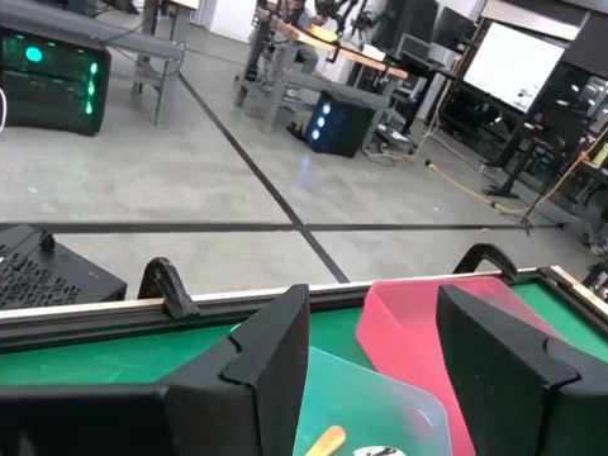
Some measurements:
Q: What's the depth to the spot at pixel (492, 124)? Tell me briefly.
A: 4.97 m or so.
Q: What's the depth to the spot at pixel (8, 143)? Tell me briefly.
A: 1.95 m or so.
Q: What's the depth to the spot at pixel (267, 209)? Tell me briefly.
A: 2.27 m or so.
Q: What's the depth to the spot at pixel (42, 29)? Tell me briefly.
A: 1.96 m or so.
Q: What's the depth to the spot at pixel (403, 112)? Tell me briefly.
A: 4.73 m or so.
